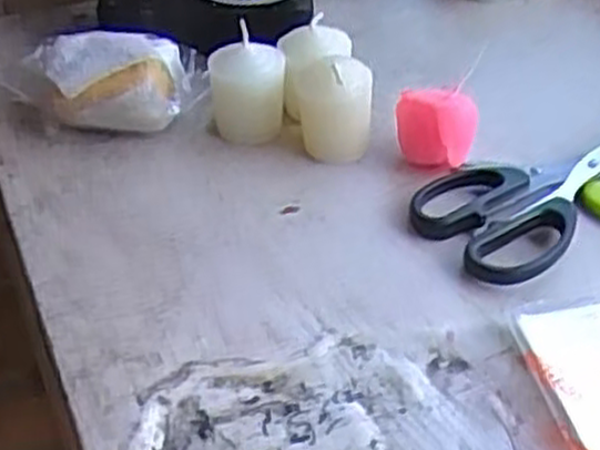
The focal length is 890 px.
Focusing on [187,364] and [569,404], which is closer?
[569,404]

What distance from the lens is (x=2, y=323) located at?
2.355ft

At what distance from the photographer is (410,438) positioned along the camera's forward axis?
32.2 centimetres

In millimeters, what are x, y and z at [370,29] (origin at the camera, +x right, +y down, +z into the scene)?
(44, -120, 544)

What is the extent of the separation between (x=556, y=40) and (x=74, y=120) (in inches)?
11.37

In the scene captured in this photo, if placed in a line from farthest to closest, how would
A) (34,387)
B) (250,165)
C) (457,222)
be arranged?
(34,387) > (250,165) > (457,222)

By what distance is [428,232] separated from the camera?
398 mm

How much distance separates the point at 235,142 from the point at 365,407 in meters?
0.184

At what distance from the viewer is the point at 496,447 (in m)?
0.317

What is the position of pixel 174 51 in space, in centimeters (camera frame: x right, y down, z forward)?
(-6.7, -9.3, 48.1)

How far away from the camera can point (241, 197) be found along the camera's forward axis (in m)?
0.425

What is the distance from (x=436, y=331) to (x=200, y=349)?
96mm

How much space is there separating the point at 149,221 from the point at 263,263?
62mm

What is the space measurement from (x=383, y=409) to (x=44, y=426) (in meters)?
0.595

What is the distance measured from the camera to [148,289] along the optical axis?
38.1 centimetres

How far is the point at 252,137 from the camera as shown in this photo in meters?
0.471

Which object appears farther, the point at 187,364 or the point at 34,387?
the point at 34,387

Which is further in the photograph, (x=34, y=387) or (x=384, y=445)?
(x=34, y=387)

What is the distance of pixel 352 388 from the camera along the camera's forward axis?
341 millimetres

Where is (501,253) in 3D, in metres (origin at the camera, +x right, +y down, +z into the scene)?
(0.089, 0.013, 0.390)

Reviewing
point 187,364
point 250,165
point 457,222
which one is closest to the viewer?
point 187,364

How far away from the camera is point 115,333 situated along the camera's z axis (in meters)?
0.364

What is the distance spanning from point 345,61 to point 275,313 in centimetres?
14.1
